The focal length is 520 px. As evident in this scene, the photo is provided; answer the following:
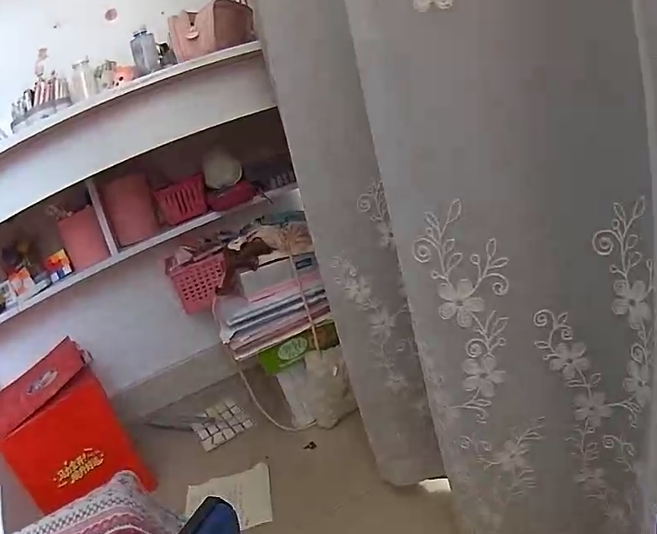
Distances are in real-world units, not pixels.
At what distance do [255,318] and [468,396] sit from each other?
57.4 cm

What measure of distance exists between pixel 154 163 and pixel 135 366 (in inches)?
20.85

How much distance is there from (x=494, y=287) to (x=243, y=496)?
0.715 meters

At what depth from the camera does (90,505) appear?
560 millimetres

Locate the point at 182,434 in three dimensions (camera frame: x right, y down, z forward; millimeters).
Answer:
(-366, 382, 1166)

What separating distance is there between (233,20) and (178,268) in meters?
0.567

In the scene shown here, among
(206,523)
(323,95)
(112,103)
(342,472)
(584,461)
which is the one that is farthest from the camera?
(342,472)

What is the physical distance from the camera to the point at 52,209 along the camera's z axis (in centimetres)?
104.4

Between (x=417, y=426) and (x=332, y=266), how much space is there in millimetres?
263

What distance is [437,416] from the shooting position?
19.00 inches

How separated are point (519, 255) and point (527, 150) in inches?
3.23

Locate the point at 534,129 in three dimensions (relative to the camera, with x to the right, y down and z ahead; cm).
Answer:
(13.5, -9.9, 32.7)

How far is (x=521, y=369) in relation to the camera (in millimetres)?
405

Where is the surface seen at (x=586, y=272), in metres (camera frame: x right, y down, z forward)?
(0.190, -0.001, 0.350)

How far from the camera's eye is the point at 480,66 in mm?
327

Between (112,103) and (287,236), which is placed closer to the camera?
(112,103)

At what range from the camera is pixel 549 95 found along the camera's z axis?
1.020ft

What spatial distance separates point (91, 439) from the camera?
0.915 m

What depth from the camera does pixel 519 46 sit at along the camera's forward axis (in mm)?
307

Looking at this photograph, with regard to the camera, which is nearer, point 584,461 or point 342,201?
point 584,461

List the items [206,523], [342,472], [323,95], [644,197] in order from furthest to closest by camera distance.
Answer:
[342,472], [323,95], [644,197], [206,523]

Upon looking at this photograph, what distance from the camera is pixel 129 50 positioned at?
1.133 meters

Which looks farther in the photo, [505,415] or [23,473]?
[23,473]
